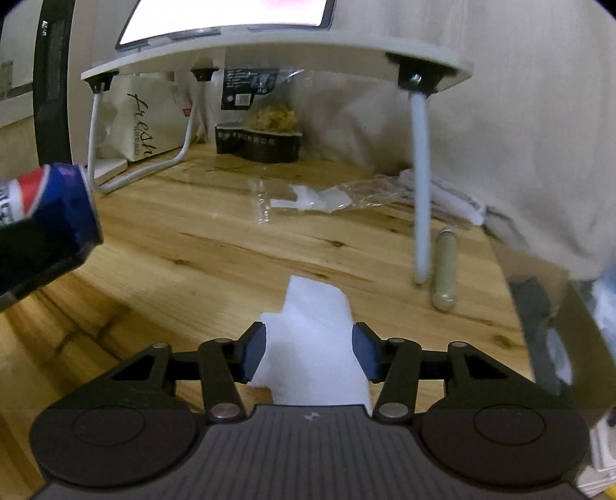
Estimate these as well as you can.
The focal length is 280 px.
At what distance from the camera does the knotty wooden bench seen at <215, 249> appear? Around 27.8 centimetres.
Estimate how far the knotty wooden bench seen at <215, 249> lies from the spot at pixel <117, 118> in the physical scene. Around 44.3 centimetres.
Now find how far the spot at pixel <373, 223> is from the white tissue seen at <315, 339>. Around 22.4 centimetres.
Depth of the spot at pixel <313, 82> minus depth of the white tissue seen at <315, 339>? Around 31.3 centimetres.
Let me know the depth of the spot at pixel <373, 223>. Around 36.9 centimetres.
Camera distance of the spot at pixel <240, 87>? Around 50.8 centimetres.
